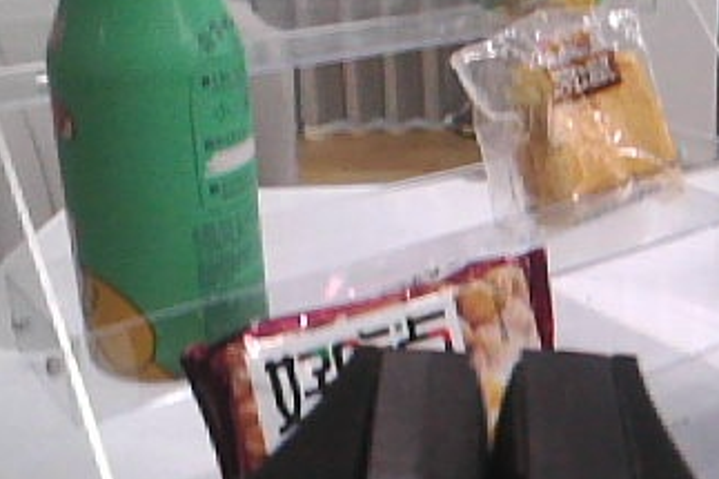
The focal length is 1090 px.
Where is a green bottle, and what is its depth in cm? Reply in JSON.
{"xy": [154, 74], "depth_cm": 35.2}
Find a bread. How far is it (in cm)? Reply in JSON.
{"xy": [588, 116], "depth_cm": 50.8}
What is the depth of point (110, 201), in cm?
36.4
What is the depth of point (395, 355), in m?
0.11
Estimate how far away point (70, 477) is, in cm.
51.3
